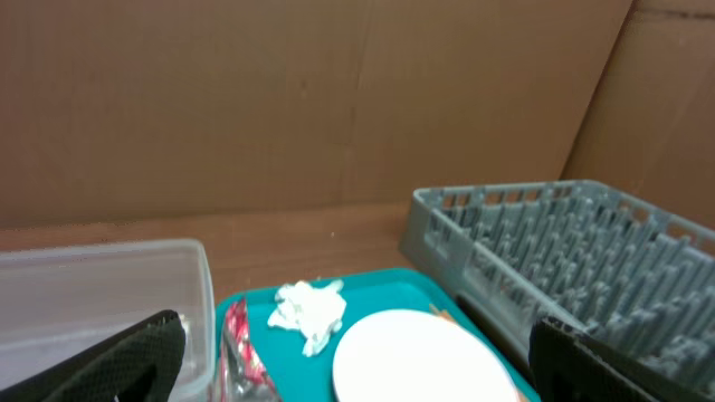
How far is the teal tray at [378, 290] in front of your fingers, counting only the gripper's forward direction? 13.2 inches
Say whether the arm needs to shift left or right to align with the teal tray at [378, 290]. right
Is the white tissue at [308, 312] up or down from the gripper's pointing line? down
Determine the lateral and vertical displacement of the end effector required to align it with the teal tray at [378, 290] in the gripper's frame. right by 1.1 inches, then down by 10.5 inches
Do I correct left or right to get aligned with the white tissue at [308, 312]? left
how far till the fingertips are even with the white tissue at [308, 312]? 9.9 inches
